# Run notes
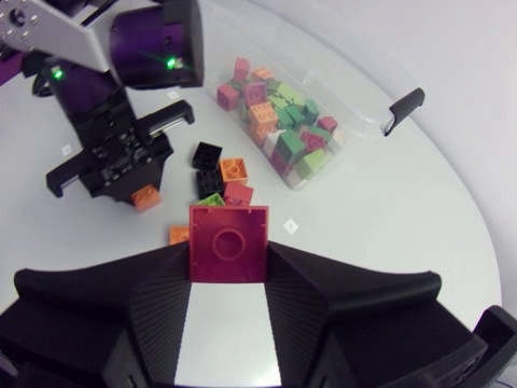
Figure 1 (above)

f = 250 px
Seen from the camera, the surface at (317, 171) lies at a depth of 27.9 centimetres.
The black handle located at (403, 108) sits 18.7 centimetres from the camera.
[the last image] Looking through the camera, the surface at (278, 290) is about 7.9 centimetres away.
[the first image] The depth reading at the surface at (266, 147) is 33.6 centimetres.
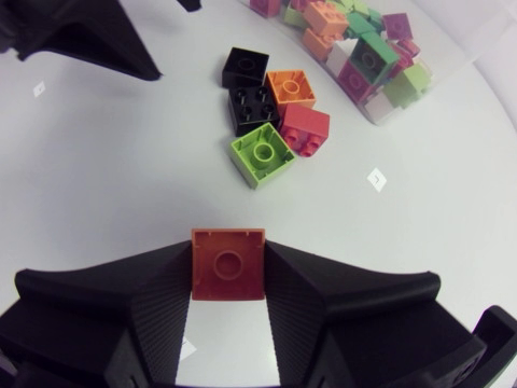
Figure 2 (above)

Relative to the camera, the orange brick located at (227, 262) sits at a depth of 9.9 centimetres.
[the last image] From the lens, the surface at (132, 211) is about 15.5 centimetres away.
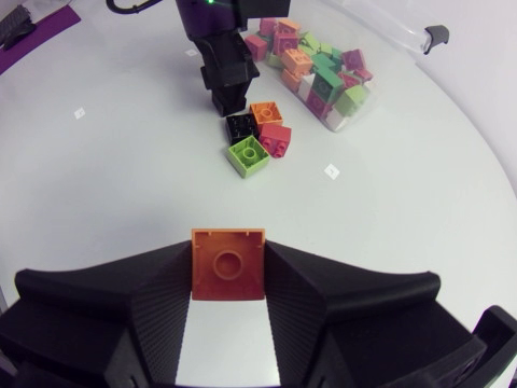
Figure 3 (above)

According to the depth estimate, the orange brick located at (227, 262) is 9.8 centimetres from the camera.
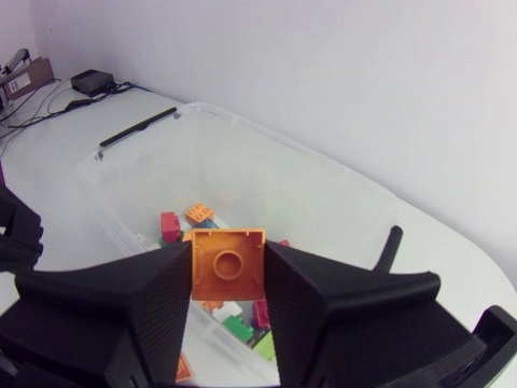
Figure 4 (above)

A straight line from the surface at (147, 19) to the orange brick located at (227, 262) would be 77.4 centimetres long.
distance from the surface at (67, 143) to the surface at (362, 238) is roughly 70.2 centimetres
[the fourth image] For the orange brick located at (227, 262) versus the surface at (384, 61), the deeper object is the surface at (384, 61).
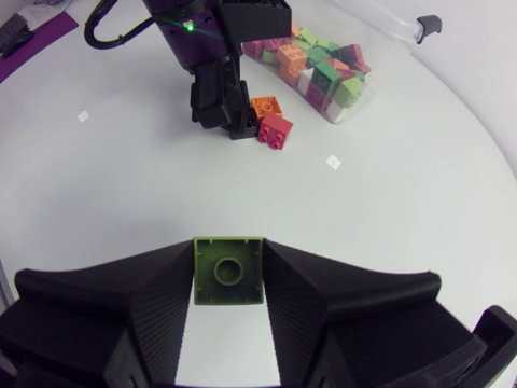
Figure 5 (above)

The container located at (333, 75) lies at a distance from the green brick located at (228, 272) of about 23.9 centimetres.
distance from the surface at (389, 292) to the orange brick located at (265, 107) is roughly 27.4 centimetres
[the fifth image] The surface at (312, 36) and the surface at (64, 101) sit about 37.4 centimetres from each other.
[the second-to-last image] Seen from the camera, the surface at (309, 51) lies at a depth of 40.8 centimetres.
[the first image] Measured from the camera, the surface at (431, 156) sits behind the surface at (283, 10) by 13.3 centimetres.
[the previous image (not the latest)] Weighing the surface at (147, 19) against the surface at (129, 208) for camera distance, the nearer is the surface at (129, 208).
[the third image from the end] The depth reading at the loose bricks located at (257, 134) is 26.4 centimetres.
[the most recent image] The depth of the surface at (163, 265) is 6.0 centimetres.
